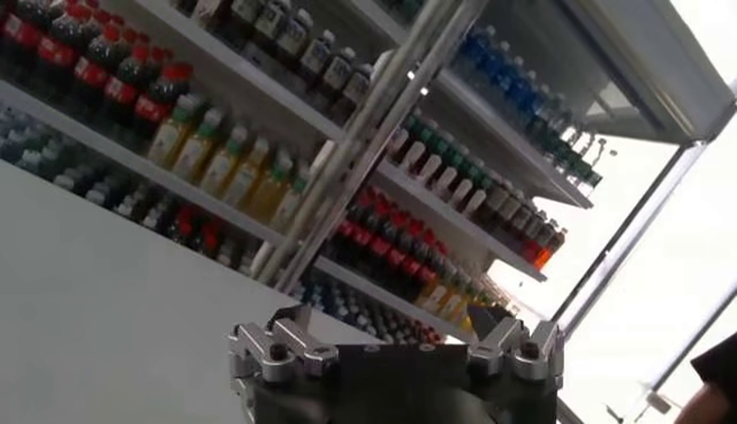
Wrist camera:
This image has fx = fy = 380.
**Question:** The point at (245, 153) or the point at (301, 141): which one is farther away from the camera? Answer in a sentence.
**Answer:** It would be the point at (301, 141).

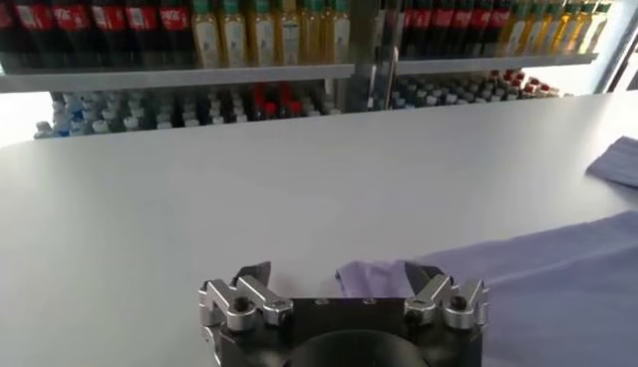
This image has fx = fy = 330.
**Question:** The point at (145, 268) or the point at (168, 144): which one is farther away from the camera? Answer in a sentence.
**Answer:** It would be the point at (168, 144).

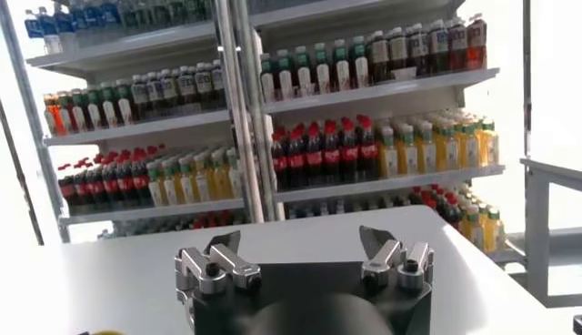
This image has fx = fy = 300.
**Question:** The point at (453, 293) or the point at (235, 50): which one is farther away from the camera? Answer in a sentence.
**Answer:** It would be the point at (235, 50).

